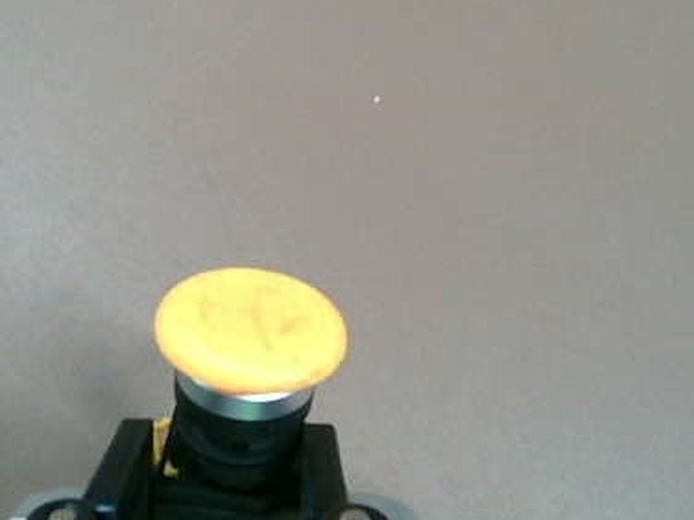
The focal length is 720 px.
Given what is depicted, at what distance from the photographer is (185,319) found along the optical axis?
13.5 cm

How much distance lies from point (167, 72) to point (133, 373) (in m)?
0.127

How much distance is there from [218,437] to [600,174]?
21.8 centimetres

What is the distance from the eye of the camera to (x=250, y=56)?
0.987 feet

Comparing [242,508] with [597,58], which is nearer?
[242,508]

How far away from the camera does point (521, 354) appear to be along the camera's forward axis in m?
0.270

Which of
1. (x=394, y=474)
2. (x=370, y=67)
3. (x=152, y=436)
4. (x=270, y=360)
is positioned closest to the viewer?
(x=270, y=360)

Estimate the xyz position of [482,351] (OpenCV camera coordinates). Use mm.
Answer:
(49, 33, 269)

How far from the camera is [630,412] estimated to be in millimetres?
268

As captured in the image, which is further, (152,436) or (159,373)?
(159,373)

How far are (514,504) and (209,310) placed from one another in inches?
6.23

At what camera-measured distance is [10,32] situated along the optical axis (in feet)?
0.952

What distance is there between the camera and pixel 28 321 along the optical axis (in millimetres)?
250

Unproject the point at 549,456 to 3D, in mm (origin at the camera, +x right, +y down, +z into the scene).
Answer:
(69, 68, 259)

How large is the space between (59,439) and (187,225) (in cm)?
8.9

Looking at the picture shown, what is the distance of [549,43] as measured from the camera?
32.2 centimetres

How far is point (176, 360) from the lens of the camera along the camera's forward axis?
13.2cm

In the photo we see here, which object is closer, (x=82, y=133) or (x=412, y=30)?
(x=82, y=133)

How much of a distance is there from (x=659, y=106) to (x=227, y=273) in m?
0.242

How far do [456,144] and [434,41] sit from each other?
2.04 inches

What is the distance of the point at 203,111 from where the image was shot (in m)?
0.289

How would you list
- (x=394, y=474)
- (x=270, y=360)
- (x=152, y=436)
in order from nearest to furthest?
(x=270, y=360), (x=152, y=436), (x=394, y=474)

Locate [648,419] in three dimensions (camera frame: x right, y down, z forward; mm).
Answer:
(106, 56, 269)
